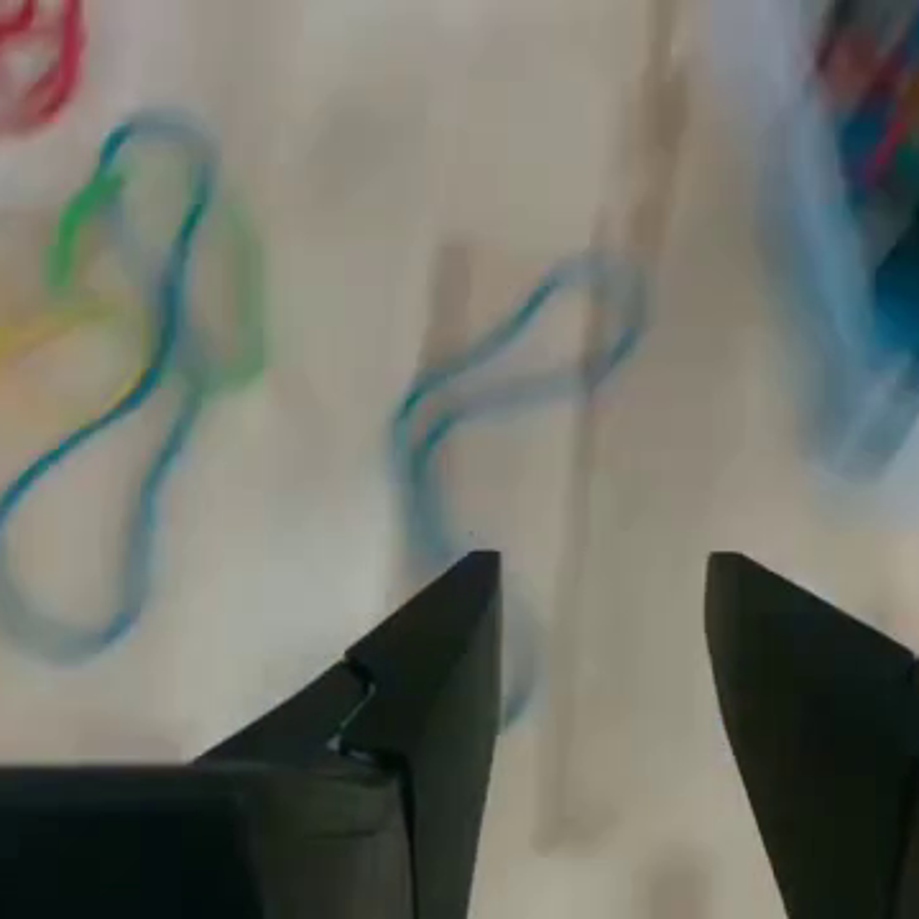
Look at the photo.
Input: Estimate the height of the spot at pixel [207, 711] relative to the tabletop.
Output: ~0.0 centimetres
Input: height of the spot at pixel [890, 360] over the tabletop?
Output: ~2.5 centimetres
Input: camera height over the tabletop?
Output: ~21.5 centimetres
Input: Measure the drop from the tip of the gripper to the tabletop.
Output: ~10.6 centimetres
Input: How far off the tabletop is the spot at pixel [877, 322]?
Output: ~2.3 centimetres
